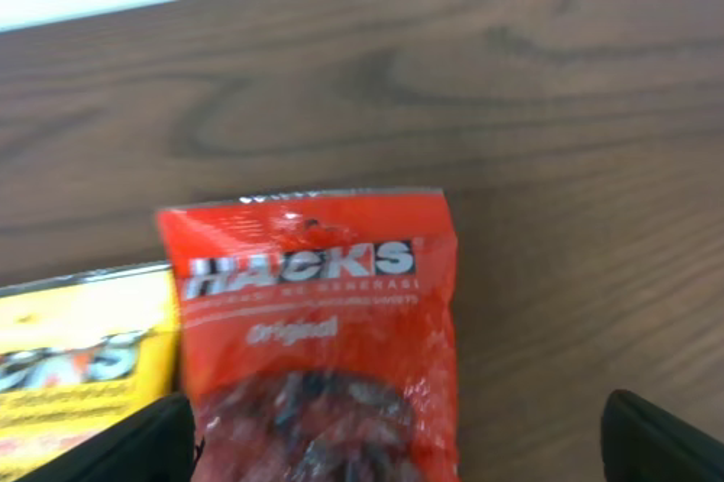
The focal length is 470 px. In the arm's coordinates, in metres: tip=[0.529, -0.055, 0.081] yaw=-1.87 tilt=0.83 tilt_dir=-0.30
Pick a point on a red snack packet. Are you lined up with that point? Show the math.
Red snack packet: at (316, 269)
Where the gripper would land if lowered vertically: (390, 440)
Error right in the image ≈ -0.029 m
Error up in the image ≈ 0.059 m
Image right, in the arm's axes = (cos(yaw), sin(yaw)) = (cos(-1.87), sin(-1.87)) = (-0.295, -0.956)
Image up, in the arm's axes = (-sin(yaw), cos(yaw)) = (0.956, -0.295)
Move = error right × image right + error up × image up = -0.029 × (-0.295, -0.956) + 0.059 × (0.956, -0.295) = (0.065, 0.010) m
Target = tip + move = (0.529, -0.055) + (0.065, 0.010) = (0.594, -0.045) m
Length of the move = √(0.065² + 0.010²) = 0.066 m
Lined up (within 0.02 m)? 0.066 ≥ 0.02, so no
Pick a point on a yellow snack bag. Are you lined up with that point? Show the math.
Yellow snack bag: at (55, 346)
Where the gripper would land if lowered vertically: (390, 440)
Error right in the image ≈ -0.121 m
Error up in the image ≈ 0.031 m
Image right, in the arm's axes = (cos(yaw), sin(yaw)) = (cos(-1.87), sin(-1.87)) = (-0.295, -0.956)
Image up, in the arm's axes = (-sin(yaw), cos(yaw)) = (0.956, -0.295)
Move = error right × image right + error up × image up = -0.121 × (-0.295, -0.956) + 0.031 × (0.956, -0.295) = (0.065, 0.107) m
Target = tip + move = (0.529, -0.055) + (0.065, 0.107) = (0.594, 0.052) m
Length of the move = √(0.065² + 0.107²) = 0.125 m
Lined up (within 0.02 m)? 0.125 ≥ 0.02, so no
